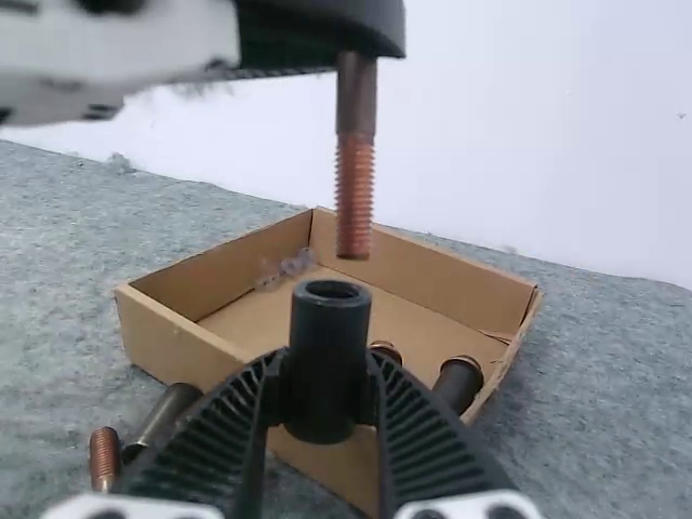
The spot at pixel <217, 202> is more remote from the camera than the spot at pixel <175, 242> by 9.3cm.
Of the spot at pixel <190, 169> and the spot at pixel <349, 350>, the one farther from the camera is the spot at pixel <190, 169>.
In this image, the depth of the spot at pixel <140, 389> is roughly 24.2cm.
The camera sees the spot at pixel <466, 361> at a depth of 24.1cm.
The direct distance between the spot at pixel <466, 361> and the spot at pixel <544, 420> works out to 5.3cm.
